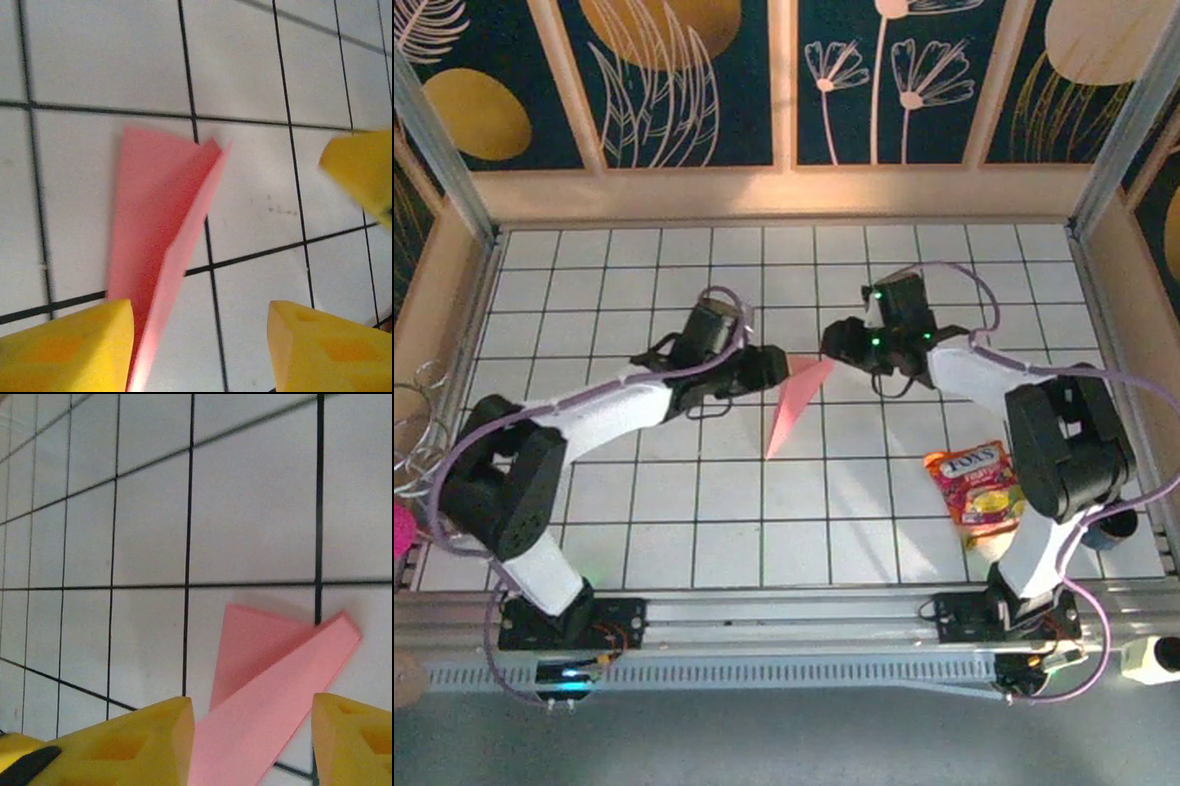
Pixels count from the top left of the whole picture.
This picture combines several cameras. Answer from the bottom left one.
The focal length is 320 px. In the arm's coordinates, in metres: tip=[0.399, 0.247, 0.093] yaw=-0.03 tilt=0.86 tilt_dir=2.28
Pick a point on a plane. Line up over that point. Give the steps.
Plane: pixel (269, 696)
Spot straight below the gripper: (351, 680)
Gap right in the picture ≈ -0.048 m
Gap up in the picture ≈ -0.011 m
Picture right, in the arm's axes = (cos(yaw), sin(yaw)) = (cos(-0.03), sin(-0.03)) = (1.000, -0.030)
Picture up, in the arm's axes = (-sin(yaw), cos(yaw)) = (0.030, 1.000)
Move = gap right × picture right + gap up × picture up = -0.048 × (1.000, -0.030) + (-0.011) × (0.030, 1.000) = (-0.048, -0.010) m
Target = tip + move = (0.399, 0.247) + (-0.048, -0.010) = (0.351, 0.237) m
Length of the move = √((-0.048)² + (-0.010)²) = 0.049 m
Lined up already (within 0.02 m)? 0.049 ≥ 0.02, so no
